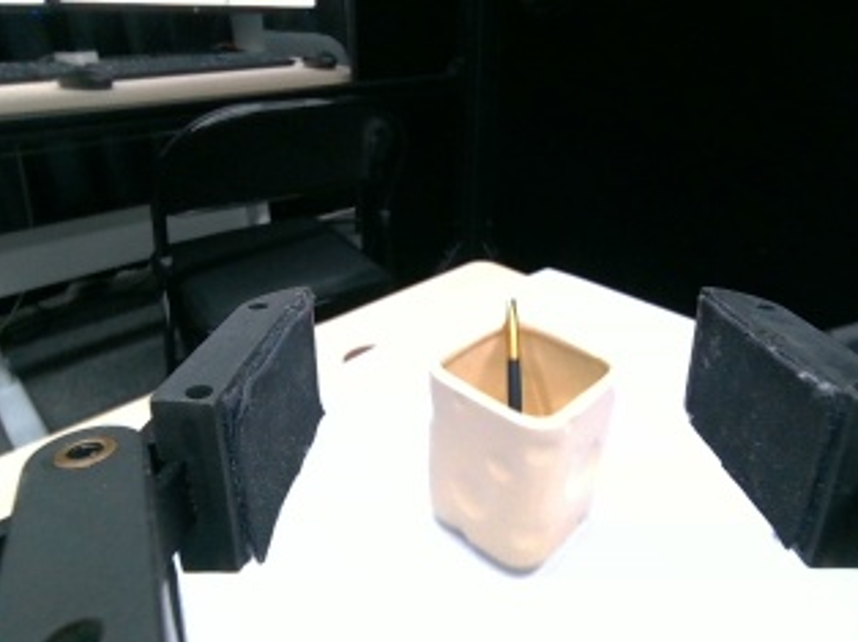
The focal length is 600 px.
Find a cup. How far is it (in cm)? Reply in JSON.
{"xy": [517, 446], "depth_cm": 27.7}
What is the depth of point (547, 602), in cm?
31.2
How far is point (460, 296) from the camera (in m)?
0.651
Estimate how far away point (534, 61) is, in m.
1.362
